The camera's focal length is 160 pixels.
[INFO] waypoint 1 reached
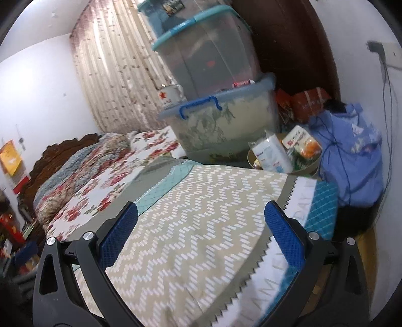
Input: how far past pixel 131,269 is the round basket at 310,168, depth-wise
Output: Approximately 3.3 inches.
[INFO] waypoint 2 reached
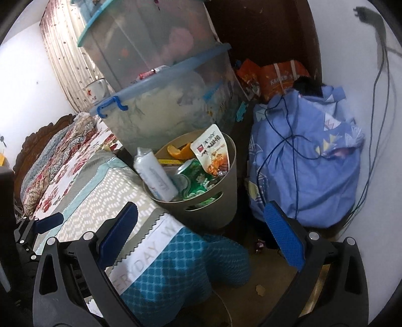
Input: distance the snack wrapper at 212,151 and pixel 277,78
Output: Straight line: 30.6 inches.
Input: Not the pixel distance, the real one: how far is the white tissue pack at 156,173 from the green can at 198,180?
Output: approx 3.6 inches
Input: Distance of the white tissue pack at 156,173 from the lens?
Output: Approximately 10.2 inches.
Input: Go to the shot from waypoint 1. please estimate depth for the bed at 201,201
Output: The bed at 201,201 sits about 12.5 inches away.
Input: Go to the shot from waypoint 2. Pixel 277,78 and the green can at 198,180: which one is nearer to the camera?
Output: The green can at 198,180, it seems.
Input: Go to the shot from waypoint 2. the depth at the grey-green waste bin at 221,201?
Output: It's 11.7 inches away.
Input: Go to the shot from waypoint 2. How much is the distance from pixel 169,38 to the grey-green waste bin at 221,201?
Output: Roughly 17.3 inches.
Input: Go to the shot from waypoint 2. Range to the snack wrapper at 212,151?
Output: Looks like 12.5 inches.
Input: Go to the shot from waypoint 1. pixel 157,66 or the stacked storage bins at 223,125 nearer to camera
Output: That would be the stacked storage bins at 223,125.
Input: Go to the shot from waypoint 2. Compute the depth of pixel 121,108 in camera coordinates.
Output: Around 14.0 inches.
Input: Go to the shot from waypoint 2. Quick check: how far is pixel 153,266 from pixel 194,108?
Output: approx 14.6 inches
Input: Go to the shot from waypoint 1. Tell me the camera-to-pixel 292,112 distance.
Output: 38.1 inches from the camera.
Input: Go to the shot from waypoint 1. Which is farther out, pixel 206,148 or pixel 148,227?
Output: I think pixel 206,148.
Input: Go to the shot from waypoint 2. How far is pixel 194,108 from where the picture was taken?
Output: Roughly 15.8 inches.
